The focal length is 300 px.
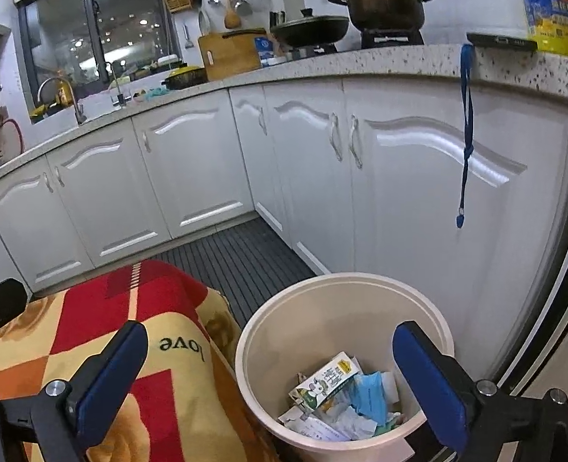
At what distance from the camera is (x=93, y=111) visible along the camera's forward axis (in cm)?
141.6

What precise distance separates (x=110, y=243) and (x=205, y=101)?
2.836 feet

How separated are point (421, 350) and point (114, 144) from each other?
1.430 metres

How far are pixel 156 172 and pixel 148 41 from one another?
3.528ft

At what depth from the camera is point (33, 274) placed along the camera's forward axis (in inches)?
47.19

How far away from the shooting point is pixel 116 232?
1.344m

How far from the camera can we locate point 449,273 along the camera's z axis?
444mm

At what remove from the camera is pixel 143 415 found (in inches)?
8.11

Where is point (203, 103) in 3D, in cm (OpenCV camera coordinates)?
(-36.9, -60.2, 127.3)

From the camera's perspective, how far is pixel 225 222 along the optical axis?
159.3 centimetres

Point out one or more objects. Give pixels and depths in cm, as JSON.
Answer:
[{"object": "milk carton", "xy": [324, 385], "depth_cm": 43.0}, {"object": "blue lanyard", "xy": [469, 148], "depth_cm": 30.0}, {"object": "cream round bin", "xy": [263, 376], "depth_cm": 39.0}]

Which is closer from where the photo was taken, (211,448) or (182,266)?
(211,448)

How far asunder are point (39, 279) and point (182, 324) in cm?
153.4

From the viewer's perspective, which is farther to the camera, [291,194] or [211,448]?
[291,194]

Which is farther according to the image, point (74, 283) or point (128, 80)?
point (128, 80)

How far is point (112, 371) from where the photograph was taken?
7.7 cm

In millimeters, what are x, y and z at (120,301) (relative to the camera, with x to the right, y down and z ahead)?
(-222, 96, 354)

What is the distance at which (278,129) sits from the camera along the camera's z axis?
3.040 ft
